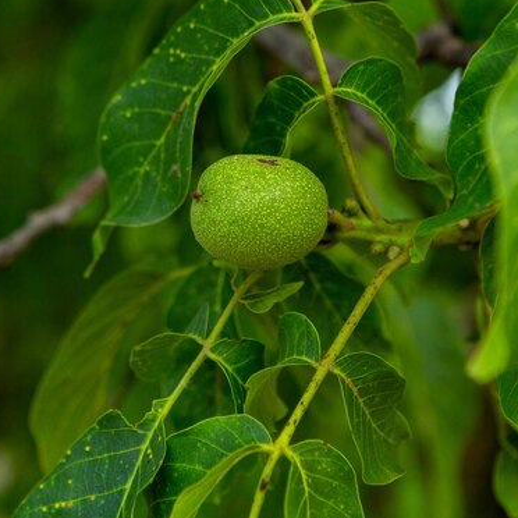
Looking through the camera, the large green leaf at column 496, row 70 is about 432 mm away.
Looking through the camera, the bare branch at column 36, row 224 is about 656 mm away.
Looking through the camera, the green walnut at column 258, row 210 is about 457 mm away.
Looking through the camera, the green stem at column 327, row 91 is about 485 mm away.
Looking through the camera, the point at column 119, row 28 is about 756 mm away.
